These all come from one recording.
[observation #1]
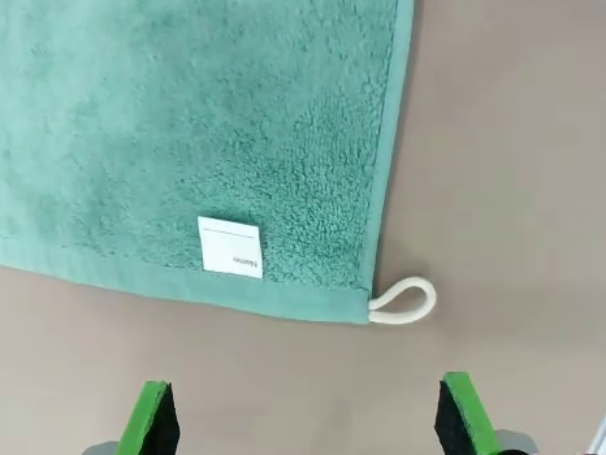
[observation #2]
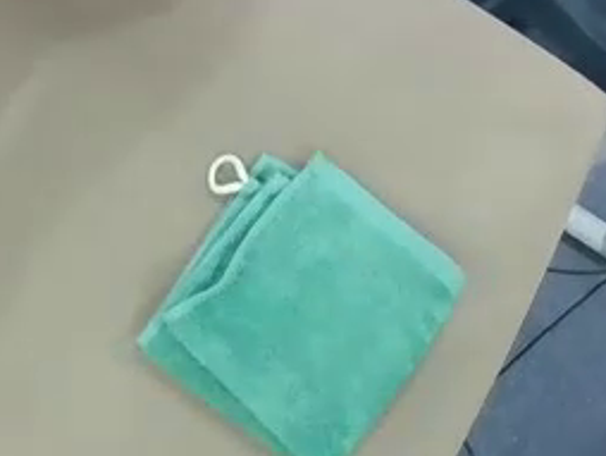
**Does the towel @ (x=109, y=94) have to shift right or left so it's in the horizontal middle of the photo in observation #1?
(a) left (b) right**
(b)

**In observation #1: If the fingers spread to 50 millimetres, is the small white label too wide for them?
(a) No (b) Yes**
(a)

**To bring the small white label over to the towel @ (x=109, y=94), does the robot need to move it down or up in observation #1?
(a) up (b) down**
(a)

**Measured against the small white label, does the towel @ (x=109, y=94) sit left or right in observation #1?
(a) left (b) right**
(a)

